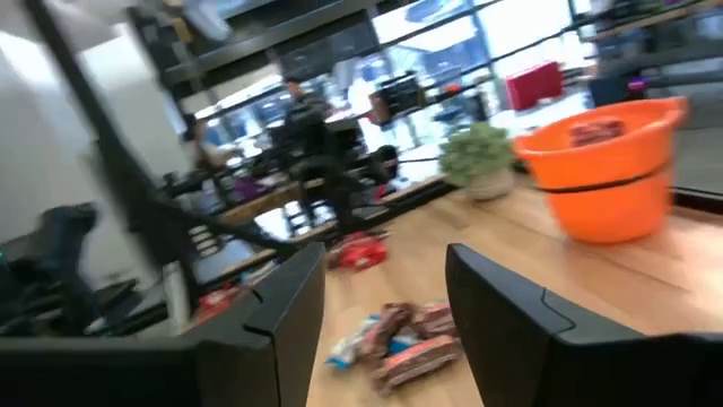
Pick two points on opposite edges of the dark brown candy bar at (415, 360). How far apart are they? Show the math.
Actual size ≈ 2.6 cm
Endpoints: (409, 348), (422, 373)
Size in the image = √((422 − 409)² + (373 − 348)²) = 28 px
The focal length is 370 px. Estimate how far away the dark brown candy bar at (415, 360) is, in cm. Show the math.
Distance from the camera = focal length × actual size ÷ size in the image = 370 × 2.6 ÷ 28 = 34.4 cm
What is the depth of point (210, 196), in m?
2.143
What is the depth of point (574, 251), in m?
0.445
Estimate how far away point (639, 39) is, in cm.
318.9
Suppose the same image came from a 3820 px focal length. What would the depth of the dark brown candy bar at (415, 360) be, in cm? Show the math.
Distance from the camera = focal length × actual size ÷ size in the image = 3820 × 2.6 ÷ 28 = 354.7 cm
